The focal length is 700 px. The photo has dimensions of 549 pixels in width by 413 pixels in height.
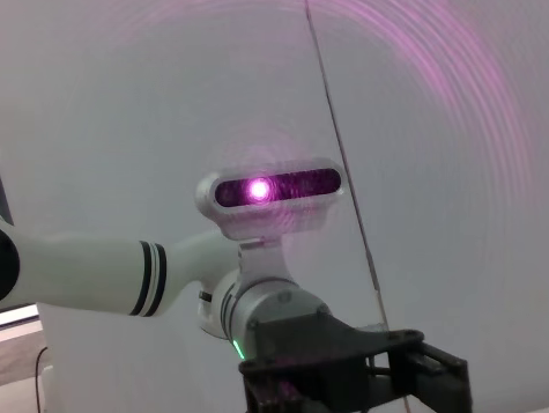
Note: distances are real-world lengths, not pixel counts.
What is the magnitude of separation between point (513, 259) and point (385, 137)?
197 millimetres

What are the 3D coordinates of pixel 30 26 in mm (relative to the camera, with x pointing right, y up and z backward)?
(-255, 189, -732)

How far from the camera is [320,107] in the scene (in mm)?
755

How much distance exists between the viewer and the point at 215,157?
0.751m

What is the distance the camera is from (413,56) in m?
0.765

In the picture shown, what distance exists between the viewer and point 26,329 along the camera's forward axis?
2.856 metres

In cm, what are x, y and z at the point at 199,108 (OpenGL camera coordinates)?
(-8.0, 10.5, -74.7)

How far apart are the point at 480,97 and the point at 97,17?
42.0 cm

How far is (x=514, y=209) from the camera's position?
78.1cm

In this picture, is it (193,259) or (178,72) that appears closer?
(193,259)

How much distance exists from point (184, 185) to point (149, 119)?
79 millimetres

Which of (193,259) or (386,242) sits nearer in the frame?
(193,259)

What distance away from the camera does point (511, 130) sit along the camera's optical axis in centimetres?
77.6

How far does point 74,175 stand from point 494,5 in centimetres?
48.8

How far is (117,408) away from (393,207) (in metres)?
0.371

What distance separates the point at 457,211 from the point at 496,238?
54 millimetres

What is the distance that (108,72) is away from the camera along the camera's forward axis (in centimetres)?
73.9

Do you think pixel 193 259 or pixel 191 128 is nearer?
pixel 193 259

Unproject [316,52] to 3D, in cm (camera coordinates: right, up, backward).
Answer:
(4.5, 16.5, -75.2)

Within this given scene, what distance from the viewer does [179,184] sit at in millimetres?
749

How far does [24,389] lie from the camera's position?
7.958 feet
